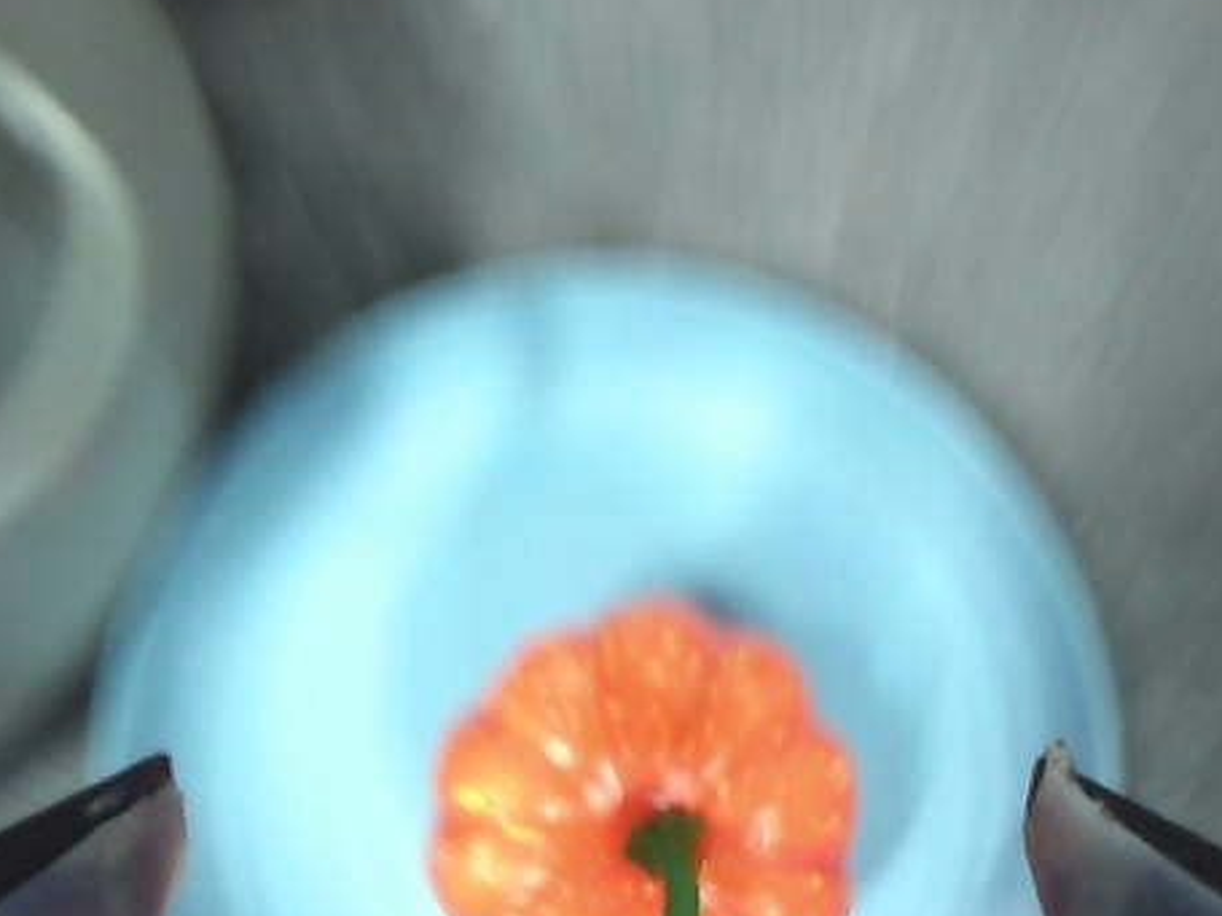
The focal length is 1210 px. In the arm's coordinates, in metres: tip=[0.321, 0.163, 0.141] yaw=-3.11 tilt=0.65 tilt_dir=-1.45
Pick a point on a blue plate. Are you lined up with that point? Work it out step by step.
Blue plate: pixel (530, 444)
Going straight down, the gripper lands at: (630, 825)
Offset right in the image ≈ -0.025 m
Offset up in the image ≈ 0.088 m
Image right, in the arm's axes = (cos(yaw), sin(yaw)) = (cos(-3.11), sin(-3.11)) = (-1.000, -0.032)
Image up, in the arm's axes = (-sin(yaw), cos(yaw)) = (0.032, -1.000)
Move = offset right × image right + offset up × image up = -0.025 × (-1.000, -0.032) + 0.088 × (0.032, -1.000) = (0.028, -0.087) m
Goal = tip + move = (0.321, 0.163) + (0.028, -0.087) = (0.349, 0.076) m
Length of the move = √(0.028² + (-0.087)²) = 0.091 m
Lined up (within 0.02 m)? 0.091 ≥ 0.02, so no
